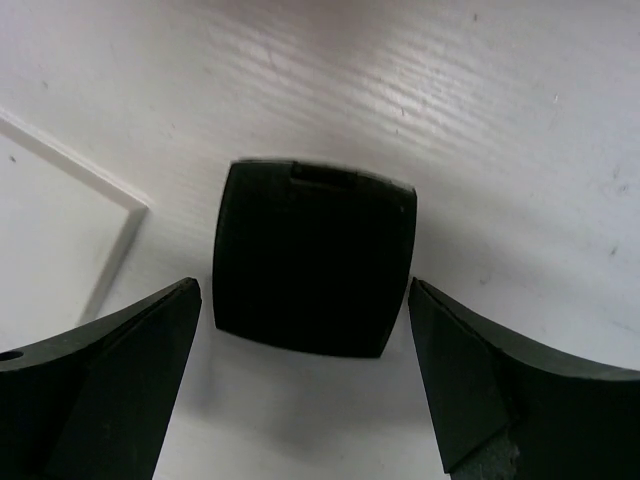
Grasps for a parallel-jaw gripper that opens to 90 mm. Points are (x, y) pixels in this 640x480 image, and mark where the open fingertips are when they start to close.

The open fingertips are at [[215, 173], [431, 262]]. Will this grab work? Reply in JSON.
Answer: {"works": true}

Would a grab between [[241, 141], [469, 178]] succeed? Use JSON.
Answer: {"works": false, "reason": "slips"}

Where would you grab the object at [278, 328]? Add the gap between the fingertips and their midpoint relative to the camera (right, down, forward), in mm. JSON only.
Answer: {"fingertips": [[195, 234], [432, 275]], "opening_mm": 90, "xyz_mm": [-3, 3, 147]}

